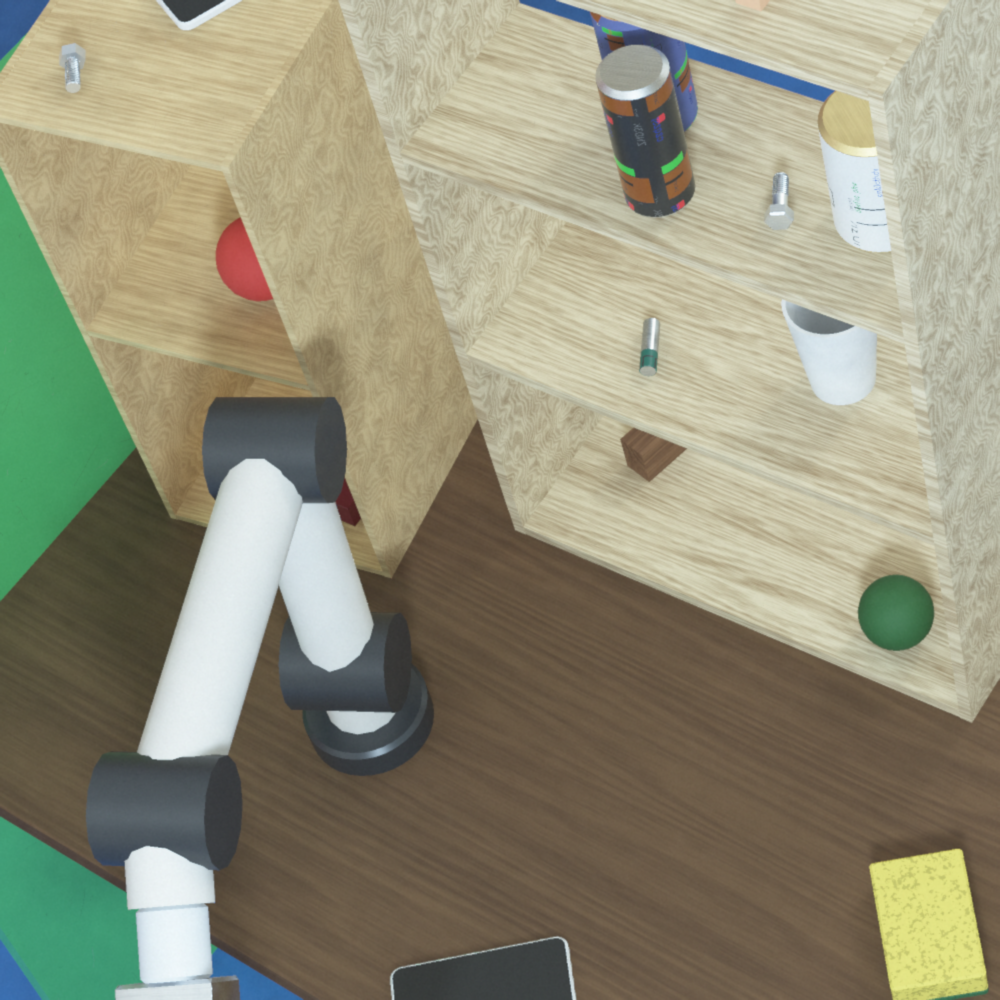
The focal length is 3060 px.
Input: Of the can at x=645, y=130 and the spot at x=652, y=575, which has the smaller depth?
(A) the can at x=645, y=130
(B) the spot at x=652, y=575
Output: A
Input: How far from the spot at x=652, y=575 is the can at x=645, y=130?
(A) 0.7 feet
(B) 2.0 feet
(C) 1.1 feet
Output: B
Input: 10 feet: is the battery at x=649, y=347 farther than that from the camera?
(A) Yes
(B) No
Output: B
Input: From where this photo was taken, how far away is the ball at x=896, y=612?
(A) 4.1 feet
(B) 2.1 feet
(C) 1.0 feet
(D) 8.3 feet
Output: D
